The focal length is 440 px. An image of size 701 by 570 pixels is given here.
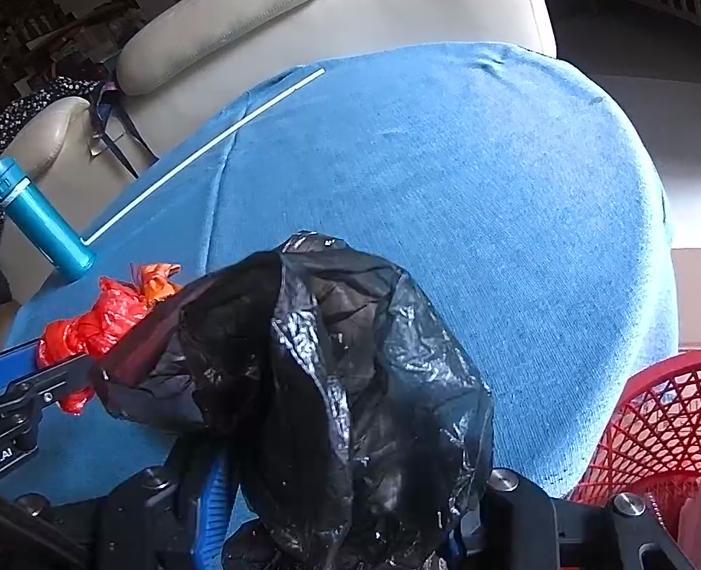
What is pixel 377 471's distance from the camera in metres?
0.074

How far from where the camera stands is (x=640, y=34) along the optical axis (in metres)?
1.568

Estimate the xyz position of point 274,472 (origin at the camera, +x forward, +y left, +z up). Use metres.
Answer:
(0.077, 0.014, -0.035)

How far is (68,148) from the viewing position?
87.5 centimetres

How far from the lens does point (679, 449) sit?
25.5cm

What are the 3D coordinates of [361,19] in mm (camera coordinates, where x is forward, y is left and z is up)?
(736, -27, 506)

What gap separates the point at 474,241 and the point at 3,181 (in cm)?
61.4

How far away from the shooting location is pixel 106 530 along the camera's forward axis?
5.9 cm

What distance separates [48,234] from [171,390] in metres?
0.631

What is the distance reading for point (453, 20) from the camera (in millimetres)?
722

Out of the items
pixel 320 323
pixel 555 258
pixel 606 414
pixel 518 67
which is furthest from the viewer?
pixel 518 67

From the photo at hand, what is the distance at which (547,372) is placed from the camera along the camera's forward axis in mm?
213

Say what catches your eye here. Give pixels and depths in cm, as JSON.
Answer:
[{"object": "crumpled black plastic bag", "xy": [351, 418], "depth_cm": 7.2}]

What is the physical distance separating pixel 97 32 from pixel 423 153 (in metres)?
3.725

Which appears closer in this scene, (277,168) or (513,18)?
(277,168)

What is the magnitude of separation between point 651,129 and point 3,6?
5.063 metres

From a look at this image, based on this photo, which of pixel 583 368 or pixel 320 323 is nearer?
pixel 320 323

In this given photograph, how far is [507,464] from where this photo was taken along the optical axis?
189 millimetres
